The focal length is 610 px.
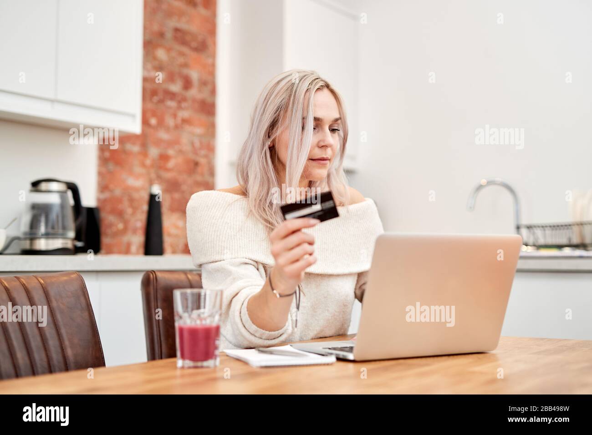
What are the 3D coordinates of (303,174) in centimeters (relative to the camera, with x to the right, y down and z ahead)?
(2, -11, 155)

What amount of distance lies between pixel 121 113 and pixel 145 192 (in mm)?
550

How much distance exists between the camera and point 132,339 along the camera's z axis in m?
2.33

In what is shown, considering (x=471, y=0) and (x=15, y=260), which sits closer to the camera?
(x=15, y=260)

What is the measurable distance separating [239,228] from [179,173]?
6.69ft

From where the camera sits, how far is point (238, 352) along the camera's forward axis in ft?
3.26

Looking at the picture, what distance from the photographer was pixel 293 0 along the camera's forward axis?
130 inches

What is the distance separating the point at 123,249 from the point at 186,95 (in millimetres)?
937

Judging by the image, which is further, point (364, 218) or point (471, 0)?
point (471, 0)

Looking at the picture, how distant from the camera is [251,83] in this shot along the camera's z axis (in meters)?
3.48

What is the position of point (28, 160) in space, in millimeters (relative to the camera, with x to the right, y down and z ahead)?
(-1171, -248, 2680)

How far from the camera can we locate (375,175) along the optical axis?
3611 millimetres

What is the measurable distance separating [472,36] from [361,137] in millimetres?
849

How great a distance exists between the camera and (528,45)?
308 cm

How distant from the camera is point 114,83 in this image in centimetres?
270

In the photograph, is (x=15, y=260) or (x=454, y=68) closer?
(x=15, y=260)

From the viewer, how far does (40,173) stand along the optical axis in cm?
273

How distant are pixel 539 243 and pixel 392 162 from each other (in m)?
0.98

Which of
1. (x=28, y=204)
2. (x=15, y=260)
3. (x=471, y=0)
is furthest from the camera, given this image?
(x=471, y=0)

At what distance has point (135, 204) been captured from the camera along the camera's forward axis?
10.2ft

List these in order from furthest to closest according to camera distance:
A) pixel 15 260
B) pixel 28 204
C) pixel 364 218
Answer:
pixel 28 204
pixel 15 260
pixel 364 218

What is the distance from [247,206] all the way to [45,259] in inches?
41.1
